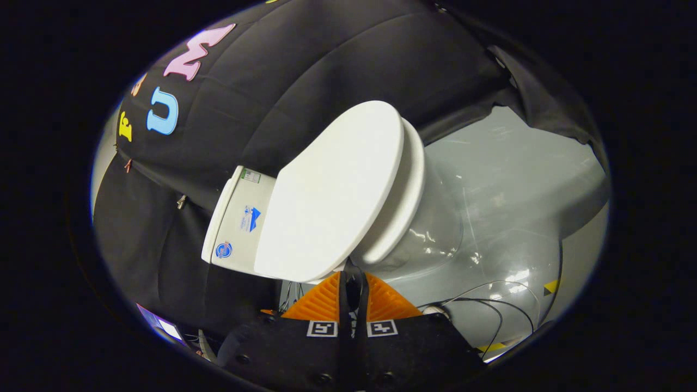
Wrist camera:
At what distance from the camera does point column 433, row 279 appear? About 417 mm.
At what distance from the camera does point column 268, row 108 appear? About 493 mm.
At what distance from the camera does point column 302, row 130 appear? About 602 mm.
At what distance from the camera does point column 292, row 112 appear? About 522 mm.
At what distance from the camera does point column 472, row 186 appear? About 448 mm.
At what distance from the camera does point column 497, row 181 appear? About 390 mm.
